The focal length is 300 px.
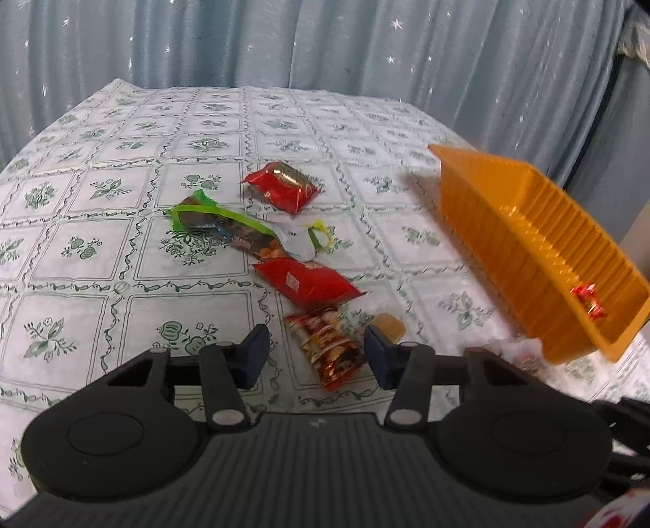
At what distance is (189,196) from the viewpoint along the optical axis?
24.0 centimetres

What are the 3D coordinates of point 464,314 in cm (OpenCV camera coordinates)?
(11.3, 4.4, 21.2)

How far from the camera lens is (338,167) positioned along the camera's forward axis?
1.128ft

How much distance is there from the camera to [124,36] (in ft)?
1.474

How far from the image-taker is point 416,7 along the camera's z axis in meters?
0.534

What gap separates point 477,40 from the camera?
0.657 metres

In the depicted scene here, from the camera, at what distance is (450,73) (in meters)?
0.746

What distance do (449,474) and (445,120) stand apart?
3.401 feet

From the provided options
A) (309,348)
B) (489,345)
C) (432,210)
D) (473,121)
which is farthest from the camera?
(473,121)

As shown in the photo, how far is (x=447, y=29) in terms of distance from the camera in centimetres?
64.0

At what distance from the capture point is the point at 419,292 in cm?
22.3

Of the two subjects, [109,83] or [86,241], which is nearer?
[86,241]

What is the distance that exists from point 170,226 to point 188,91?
1.530 feet

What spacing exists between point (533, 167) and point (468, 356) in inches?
15.73

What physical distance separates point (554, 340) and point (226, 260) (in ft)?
0.847

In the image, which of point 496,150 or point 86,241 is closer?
point 86,241

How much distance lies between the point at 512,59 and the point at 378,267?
2.958ft

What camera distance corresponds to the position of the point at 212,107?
0.455 m

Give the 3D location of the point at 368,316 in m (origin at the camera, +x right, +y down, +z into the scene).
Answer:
(0.034, 0.040, 0.200)

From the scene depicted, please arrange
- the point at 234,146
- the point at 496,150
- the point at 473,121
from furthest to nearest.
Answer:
the point at 496,150, the point at 473,121, the point at 234,146

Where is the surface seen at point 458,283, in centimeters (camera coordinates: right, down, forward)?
(11.9, 2.2, 23.7)

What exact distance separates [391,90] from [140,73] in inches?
25.30

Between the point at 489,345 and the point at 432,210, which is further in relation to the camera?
the point at 432,210
